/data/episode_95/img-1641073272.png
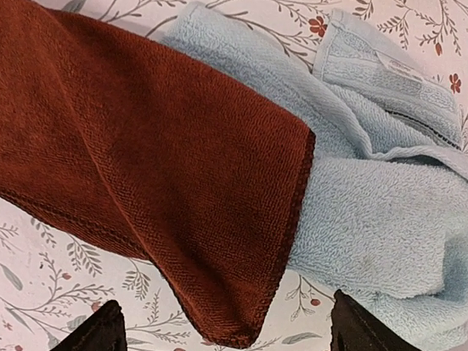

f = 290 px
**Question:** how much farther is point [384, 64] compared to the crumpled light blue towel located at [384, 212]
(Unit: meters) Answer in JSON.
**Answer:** {"answer_m": 0.027}

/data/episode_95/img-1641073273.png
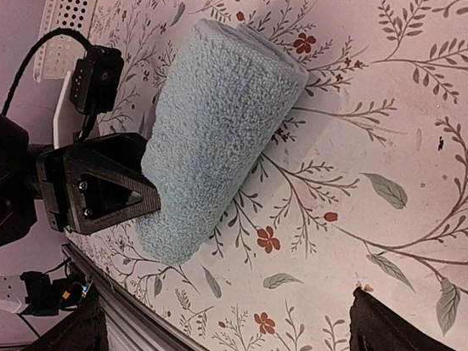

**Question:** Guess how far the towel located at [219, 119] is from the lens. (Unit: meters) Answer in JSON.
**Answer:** {"answer_m": 0.139}

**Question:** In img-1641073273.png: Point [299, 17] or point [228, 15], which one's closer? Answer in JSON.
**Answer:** {"answer": "point [299, 17]"}

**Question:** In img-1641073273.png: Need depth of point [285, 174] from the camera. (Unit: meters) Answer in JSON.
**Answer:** {"answer_m": 0.171}

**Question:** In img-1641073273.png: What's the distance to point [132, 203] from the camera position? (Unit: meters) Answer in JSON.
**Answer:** {"answer_m": 0.196}

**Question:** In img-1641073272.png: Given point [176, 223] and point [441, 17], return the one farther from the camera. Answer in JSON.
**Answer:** {"answer": "point [441, 17]"}

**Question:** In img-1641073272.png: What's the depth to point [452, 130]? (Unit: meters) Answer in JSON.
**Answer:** {"answer_m": 0.137}

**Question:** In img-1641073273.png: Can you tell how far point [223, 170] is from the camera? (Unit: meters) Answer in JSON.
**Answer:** {"answer_m": 0.156}

